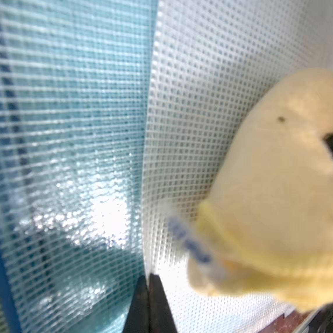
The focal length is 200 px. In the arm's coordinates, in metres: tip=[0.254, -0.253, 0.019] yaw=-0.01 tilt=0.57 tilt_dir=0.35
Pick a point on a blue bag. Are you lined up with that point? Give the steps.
Blue bag: pixel (66, 103)
Going straight down, the gripper lands at: (146, 280)
Error right in the picture ≈ -0.029 m
Error up in the picture ≈ 0.077 m
Picture right, in the arm's axes = (cos(yaw), sin(yaw)) = (cos(-0.01), sin(-0.01)) = (1.000, -0.010)
Picture up, in the arm's axes = (-sin(yaw), cos(yaw)) = (0.010, 1.000)
Move = error right × picture right + error up × picture up = -0.029 × (1.000, -0.010) + 0.077 × (0.010, 1.000) = (-0.028, 0.077) m
Goal = tip + move = (0.254, -0.253) + (-0.028, 0.077) = (0.226, -0.176) m
Length of the move = √((-0.028)² + 0.077²) = 0.082 m
Lined up (within 0.02 m)? 0.082 ≥ 0.02, so no
